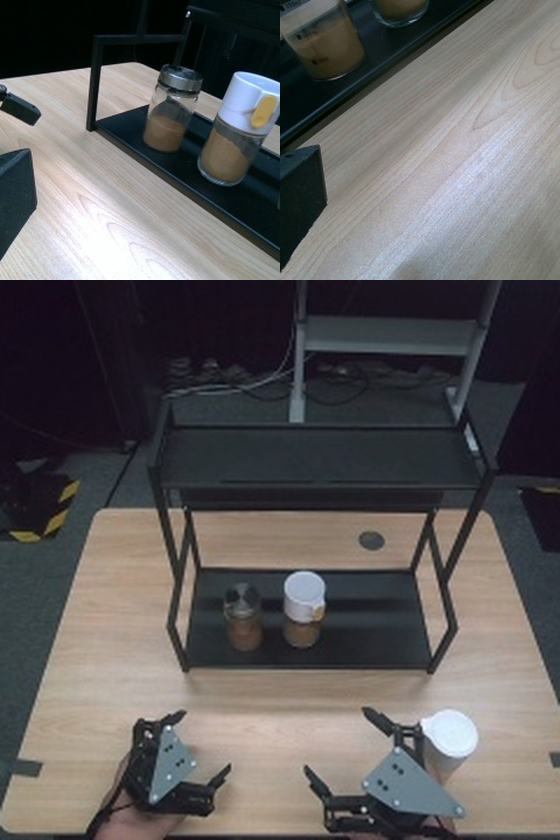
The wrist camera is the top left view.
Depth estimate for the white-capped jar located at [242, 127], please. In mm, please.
~245 millimetres.
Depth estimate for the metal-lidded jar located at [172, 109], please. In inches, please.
~11.7 inches.
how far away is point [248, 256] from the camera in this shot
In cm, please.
~23.1 centimetres.
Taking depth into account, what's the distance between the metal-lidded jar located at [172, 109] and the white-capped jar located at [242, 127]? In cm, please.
~8.3 centimetres.
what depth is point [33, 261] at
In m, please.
~0.187 metres.
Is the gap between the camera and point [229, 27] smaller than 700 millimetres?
Yep.
